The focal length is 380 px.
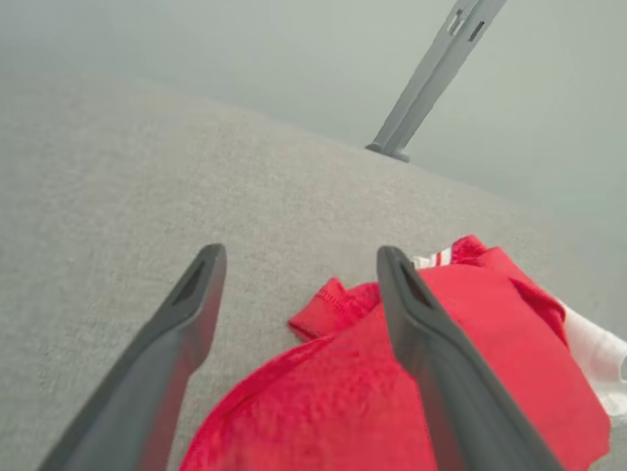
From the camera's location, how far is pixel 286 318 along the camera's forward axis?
235 millimetres

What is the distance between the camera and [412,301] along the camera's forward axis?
0.087 metres

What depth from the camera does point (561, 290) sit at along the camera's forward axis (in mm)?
392

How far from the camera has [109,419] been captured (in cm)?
5.9

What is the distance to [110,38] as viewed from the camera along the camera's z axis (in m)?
0.599

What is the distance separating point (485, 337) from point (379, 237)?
0.430ft

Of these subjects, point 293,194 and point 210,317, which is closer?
point 210,317

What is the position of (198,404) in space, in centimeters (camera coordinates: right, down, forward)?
(-5.7, 8.4, 18.2)

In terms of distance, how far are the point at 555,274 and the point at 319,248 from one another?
11.06 inches

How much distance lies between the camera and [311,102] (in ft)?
2.307

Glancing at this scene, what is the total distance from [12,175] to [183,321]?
229 millimetres

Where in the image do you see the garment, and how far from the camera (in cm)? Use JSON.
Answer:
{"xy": [330, 421], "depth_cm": 17.3}

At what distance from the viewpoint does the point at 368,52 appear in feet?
2.119

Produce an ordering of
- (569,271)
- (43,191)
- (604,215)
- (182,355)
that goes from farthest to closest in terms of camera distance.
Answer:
(604,215) > (569,271) > (43,191) > (182,355)

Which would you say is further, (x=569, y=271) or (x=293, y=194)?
(x=569, y=271)

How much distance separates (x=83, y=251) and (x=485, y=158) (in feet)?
2.662

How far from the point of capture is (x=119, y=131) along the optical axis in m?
0.291

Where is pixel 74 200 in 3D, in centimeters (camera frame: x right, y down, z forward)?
(-15.4, -2.3, 22.9)
